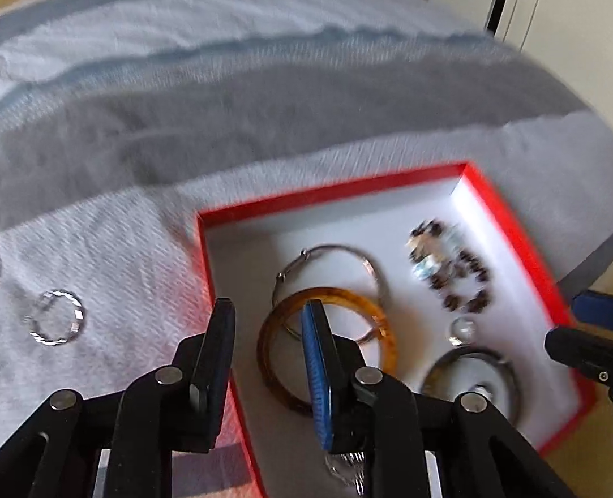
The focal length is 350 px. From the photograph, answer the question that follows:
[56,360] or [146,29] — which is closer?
[56,360]

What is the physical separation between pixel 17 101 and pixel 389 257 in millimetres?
448

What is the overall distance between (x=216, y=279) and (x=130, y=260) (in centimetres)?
5.9

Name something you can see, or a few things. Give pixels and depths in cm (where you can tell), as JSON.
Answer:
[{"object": "striped duvet", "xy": [204, 89], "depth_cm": 31.6}, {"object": "twisted silver ring", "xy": [56, 318]}, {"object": "amber bangle", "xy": [263, 350]}, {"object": "box", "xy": [334, 188], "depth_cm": 21.5}]

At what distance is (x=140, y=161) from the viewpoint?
0.25 metres

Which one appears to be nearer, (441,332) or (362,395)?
(362,395)

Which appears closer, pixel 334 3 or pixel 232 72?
pixel 232 72

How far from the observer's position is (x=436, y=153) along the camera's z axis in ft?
0.95

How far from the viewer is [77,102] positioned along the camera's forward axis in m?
0.28

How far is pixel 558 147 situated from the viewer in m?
0.34

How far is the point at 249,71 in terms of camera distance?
34.5cm

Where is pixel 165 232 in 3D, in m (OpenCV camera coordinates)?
(-0.092, -0.010, 0.216)

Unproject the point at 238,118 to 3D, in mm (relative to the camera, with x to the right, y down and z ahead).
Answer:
(-59, -116, 293)

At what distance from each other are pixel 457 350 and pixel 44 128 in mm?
400

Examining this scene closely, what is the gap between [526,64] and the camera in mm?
496

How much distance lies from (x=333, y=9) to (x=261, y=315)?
55.8 centimetres

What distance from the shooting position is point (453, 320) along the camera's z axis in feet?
0.69

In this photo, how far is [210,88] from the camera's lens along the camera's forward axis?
1.045 feet
